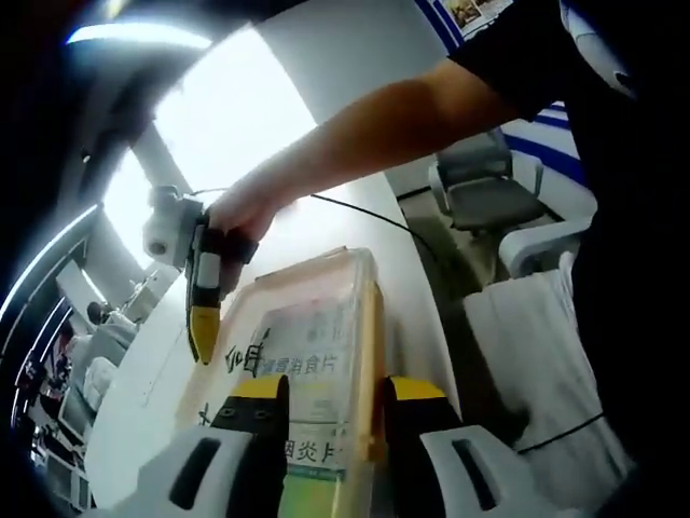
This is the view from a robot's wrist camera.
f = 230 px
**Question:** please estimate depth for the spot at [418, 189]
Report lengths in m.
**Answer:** About 2.070 m from the camera.

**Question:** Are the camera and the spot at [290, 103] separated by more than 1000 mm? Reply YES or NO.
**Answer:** YES

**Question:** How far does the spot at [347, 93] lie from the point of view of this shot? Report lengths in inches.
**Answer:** The spot at [347, 93] sits about 60.5 in away.

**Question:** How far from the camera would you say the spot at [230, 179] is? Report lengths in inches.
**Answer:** 85.5 in from the camera.

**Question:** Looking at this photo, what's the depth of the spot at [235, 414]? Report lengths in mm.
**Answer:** Roughly 71 mm.

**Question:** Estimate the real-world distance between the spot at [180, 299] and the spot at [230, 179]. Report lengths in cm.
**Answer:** About 198.3 cm.

